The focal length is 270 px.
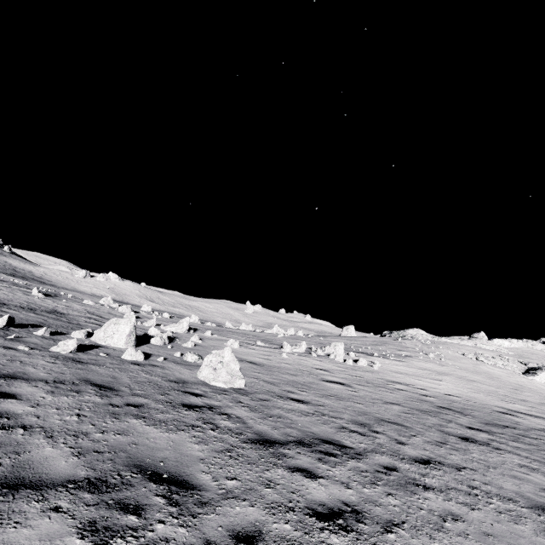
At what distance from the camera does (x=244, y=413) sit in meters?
7.23

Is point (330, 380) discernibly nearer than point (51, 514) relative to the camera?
No

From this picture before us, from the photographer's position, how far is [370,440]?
7266 mm

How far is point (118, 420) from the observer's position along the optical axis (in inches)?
207

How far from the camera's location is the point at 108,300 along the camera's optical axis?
34438 millimetres

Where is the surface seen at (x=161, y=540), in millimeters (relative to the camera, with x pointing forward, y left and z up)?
(2836, 1157, -2787)

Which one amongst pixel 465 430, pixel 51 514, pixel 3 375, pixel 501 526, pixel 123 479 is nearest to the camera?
pixel 51 514

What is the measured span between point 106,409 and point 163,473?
248 cm

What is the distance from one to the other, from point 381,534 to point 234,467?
7.54 ft

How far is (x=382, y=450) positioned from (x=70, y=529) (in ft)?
21.3

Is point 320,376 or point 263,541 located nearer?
point 263,541

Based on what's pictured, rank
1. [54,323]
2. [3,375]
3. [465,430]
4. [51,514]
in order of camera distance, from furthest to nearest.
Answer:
[54,323], [465,430], [3,375], [51,514]

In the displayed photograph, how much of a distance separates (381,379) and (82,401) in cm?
1713

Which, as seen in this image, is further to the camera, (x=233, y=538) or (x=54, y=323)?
(x=54, y=323)

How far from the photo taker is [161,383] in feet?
26.9

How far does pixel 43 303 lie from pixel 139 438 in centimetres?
2251

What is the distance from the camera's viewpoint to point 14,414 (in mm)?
4590

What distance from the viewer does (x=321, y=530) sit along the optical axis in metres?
3.53

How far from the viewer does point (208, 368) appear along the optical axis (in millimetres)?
9914

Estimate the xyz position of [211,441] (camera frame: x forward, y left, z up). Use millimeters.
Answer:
(5273, 1178, -3271)

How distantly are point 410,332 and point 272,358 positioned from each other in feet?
151

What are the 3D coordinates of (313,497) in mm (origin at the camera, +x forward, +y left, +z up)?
(4203, -637, -3474)

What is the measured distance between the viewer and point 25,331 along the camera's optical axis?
10.8 meters
